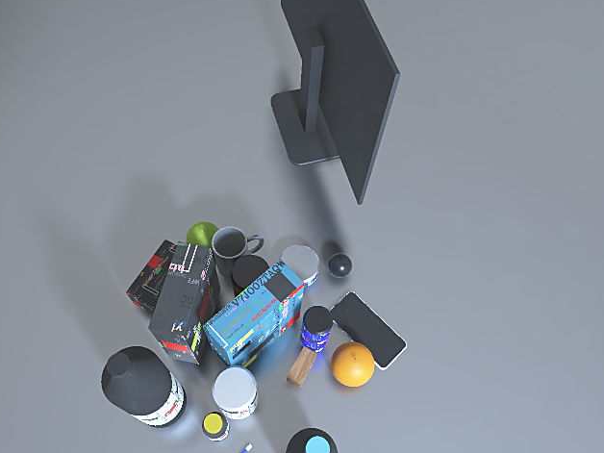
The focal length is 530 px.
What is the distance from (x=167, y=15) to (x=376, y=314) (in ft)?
3.212

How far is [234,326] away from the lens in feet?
2.764

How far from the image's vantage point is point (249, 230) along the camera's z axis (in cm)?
113.6

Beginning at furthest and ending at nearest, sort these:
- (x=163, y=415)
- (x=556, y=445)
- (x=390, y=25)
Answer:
1. (x=390, y=25)
2. (x=556, y=445)
3. (x=163, y=415)

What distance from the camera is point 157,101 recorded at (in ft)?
4.217

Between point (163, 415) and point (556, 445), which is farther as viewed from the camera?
point (556, 445)

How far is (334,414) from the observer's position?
973 mm

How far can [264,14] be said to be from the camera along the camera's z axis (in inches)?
56.67

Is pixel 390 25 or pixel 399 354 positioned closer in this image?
pixel 399 354

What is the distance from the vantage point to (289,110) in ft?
4.196

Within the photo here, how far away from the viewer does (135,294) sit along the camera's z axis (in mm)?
987

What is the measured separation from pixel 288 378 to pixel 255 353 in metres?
0.075

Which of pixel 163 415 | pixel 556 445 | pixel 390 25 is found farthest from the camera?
pixel 390 25

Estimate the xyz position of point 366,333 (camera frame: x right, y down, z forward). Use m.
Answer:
(0.127, 0.209, 1.037)

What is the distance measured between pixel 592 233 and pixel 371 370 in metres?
0.610

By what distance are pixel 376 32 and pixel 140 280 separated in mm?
613

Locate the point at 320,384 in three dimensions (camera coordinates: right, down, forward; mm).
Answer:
(35, 297, 996)

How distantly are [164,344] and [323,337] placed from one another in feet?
0.904

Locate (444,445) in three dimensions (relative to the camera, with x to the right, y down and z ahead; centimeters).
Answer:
(25.6, 39.4, 95.7)

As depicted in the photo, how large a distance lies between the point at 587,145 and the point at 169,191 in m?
0.998

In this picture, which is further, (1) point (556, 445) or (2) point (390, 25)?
(2) point (390, 25)

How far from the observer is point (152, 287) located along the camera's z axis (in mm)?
995

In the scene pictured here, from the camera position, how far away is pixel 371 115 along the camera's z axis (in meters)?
0.857
